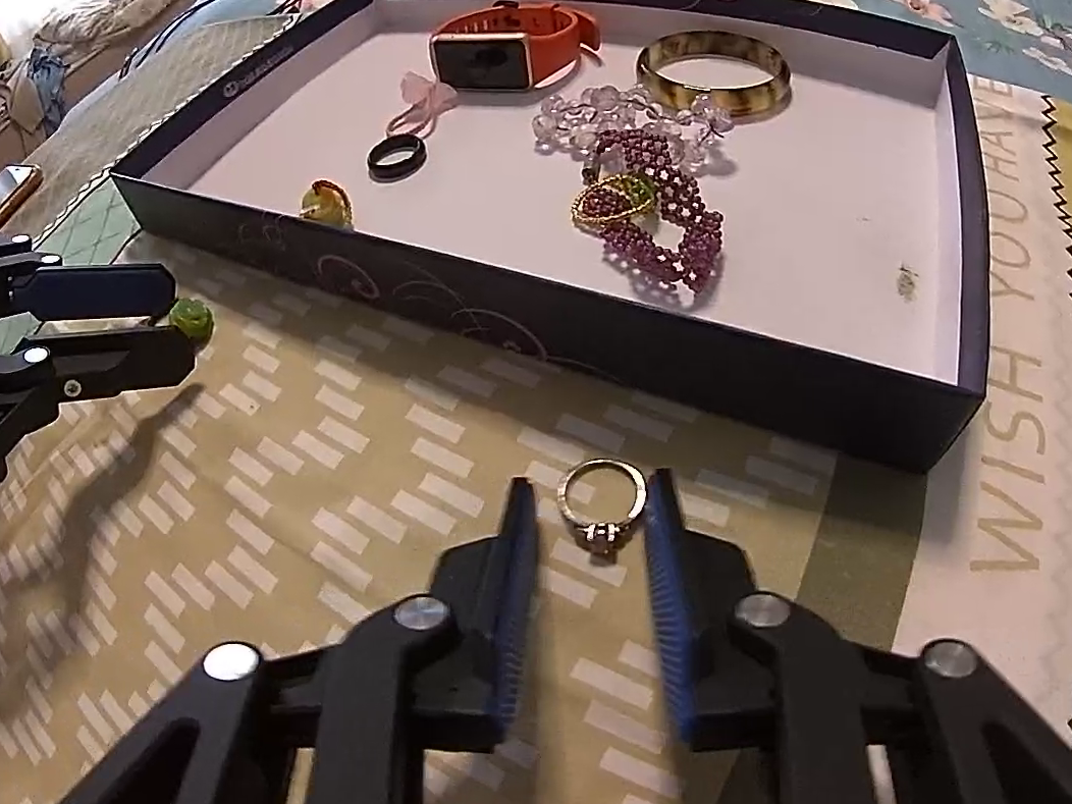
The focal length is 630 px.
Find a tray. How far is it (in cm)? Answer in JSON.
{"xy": [582, 340], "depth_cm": 13.9}
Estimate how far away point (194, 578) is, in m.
0.12
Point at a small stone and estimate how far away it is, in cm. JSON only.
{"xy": [604, 536], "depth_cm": 12.2}
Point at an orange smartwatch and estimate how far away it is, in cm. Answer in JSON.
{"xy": [495, 50], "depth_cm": 22.6}
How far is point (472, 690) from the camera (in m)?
0.07
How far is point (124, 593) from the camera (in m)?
0.12
